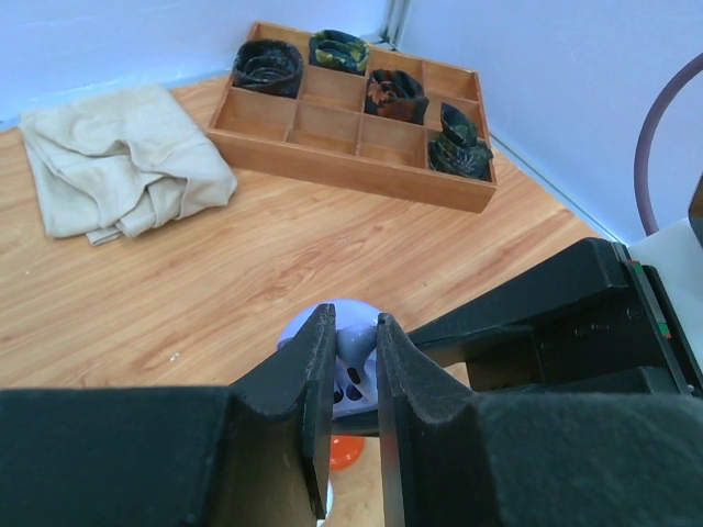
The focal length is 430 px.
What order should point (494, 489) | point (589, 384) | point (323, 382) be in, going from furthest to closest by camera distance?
1. point (589, 384)
2. point (323, 382)
3. point (494, 489)

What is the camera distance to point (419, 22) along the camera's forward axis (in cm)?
76.5

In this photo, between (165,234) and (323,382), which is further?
(165,234)

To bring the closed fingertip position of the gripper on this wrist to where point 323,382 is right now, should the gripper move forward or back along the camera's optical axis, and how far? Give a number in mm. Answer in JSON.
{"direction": "back", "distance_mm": 59}

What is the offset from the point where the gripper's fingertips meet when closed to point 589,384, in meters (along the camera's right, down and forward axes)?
(0.078, 0.021, -0.006)

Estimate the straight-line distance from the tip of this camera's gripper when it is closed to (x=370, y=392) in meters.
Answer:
0.027

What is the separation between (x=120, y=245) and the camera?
428 millimetres

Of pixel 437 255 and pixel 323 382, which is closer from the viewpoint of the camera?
pixel 323 382

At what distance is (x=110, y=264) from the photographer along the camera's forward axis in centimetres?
41.4

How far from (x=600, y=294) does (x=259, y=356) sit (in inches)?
12.09

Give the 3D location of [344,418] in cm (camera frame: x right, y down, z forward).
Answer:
(-0.6, 6.1, 17.4)

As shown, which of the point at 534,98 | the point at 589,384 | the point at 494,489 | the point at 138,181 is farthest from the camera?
the point at 534,98

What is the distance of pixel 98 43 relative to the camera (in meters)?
0.511

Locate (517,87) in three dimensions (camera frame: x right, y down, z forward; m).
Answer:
(0.254, -0.286, 0.677)

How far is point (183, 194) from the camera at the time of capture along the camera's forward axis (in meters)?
0.421

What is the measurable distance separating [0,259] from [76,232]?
67mm

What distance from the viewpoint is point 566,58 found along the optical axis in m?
0.601

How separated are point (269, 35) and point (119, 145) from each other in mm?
313

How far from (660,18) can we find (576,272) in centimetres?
53.5

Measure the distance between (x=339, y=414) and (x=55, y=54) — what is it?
1.838 feet

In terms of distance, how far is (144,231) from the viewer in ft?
1.368

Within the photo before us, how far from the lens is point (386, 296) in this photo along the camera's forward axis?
1.494 feet

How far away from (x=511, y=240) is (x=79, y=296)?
0.477 meters

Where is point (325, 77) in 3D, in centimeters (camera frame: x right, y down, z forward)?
(-4.5, -26.2, 58.9)

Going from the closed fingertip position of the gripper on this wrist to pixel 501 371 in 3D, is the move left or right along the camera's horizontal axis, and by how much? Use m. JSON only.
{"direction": "right", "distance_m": 0.067}

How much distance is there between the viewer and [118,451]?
0.031m

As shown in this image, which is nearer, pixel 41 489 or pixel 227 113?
pixel 41 489
